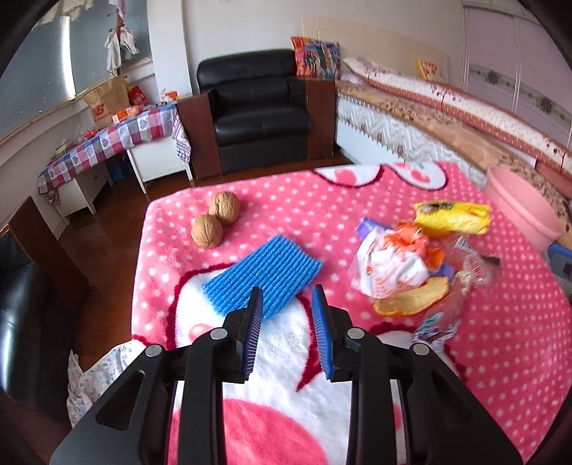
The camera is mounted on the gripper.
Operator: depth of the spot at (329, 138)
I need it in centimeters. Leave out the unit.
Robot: 128.1
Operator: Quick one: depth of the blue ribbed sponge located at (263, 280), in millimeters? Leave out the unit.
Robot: 171
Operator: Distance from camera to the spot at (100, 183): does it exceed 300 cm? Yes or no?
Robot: No.
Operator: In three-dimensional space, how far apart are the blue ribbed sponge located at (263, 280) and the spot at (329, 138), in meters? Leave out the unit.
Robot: 1.318
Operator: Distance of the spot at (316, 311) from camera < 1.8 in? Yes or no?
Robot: No.
